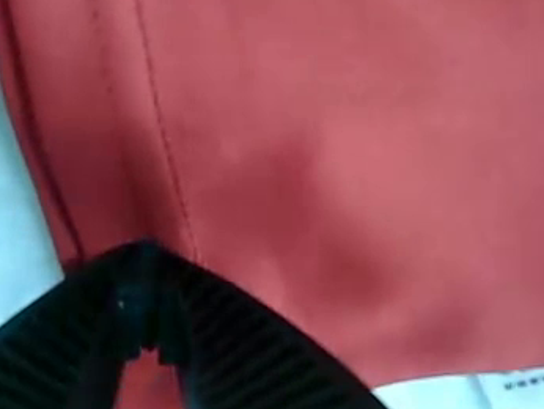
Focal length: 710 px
Given 0.3 metres, is the spot at pixel (378, 365) nearer the camera than that? Return a boolean.
Answer:
True
Is the distance from the camera to the spot at pixel (220, 14) smaller than the distance from the camera to the spot at pixel (337, 290)? Return a boolean.
Answer:
True
If I'm looking through this camera, how far away is the spot at pixel (319, 312)? I need it in meters. Round it. Leave out the unit.
Answer:
0.14
What's the depth to the spot at pixel (324, 88)? I need it in meters. Round it. Leave out the unit.
Answer:
0.13
Estimate how far the spot at pixel (337, 290) lies from the spot at pixel (324, 88) in the physical scene. I need it in meters. Round it. Leave out the unit.
Answer:
0.04
Not the pixel distance, the real one: how far is the spot at pixel (319, 312) from the spot at pixel (41, 351)? I need it in meters. Round it. Leave out the unit.
Answer:
0.06
Can you tell how far the spot at pixel (41, 351) is from the camera? I need it in meters. Round it. Leave out the unit.
Answer:
0.10
